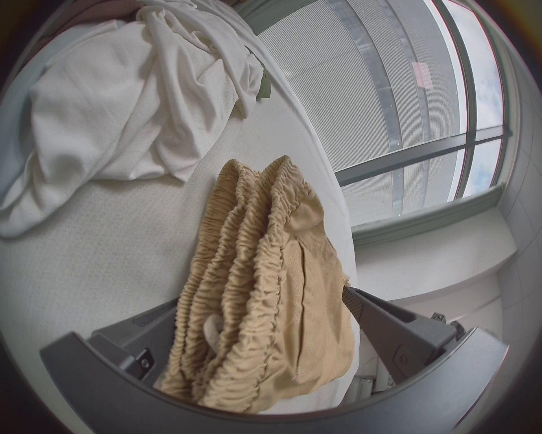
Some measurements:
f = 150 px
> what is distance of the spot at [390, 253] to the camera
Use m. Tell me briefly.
Relative to the camera, the spot at [390, 253] sits at a depth of 1.530 metres.
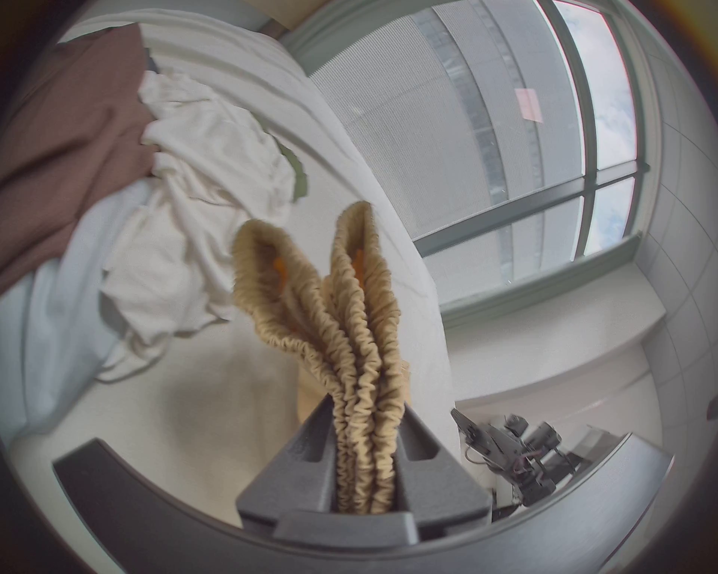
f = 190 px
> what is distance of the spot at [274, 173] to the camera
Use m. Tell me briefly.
Relative to the camera, the spot at [274, 173] sits at a depth of 0.202 metres.
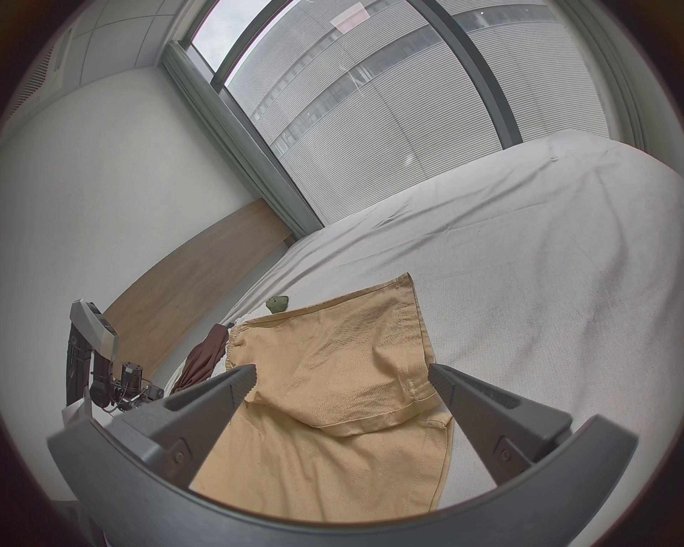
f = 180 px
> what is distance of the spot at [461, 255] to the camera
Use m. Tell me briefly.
Relative to the camera, the spot at [461, 255] sits at a depth of 0.284 metres.
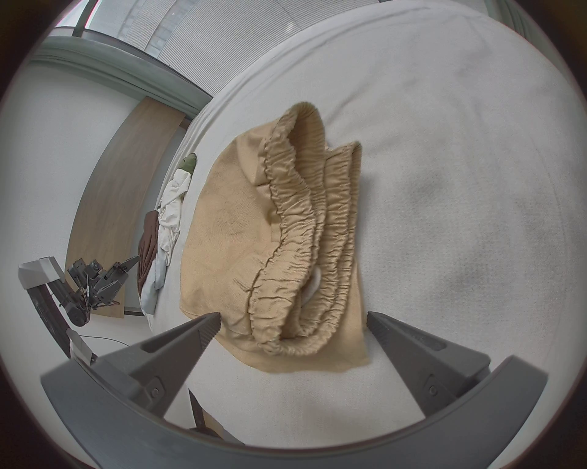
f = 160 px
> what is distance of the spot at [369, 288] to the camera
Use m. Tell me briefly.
Relative to the camera, the spot at [369, 288] sits at a depth of 0.094 metres.
